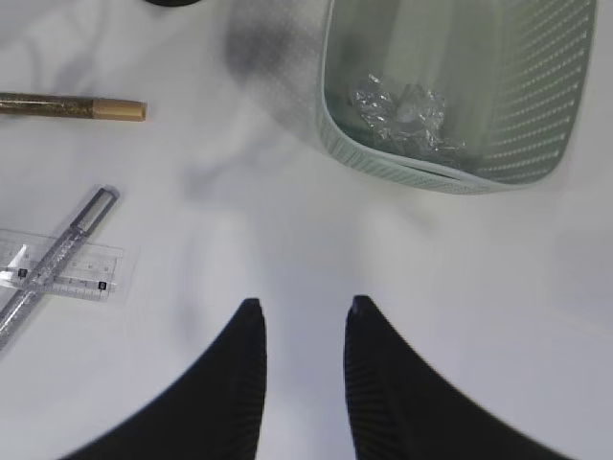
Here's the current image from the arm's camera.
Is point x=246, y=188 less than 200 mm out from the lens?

no

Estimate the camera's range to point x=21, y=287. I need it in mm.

303 mm

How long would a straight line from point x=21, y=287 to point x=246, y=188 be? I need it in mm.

157 mm

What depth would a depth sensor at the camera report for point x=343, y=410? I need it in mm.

322 mm

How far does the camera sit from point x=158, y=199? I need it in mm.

328 mm

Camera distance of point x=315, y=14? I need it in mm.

360 mm

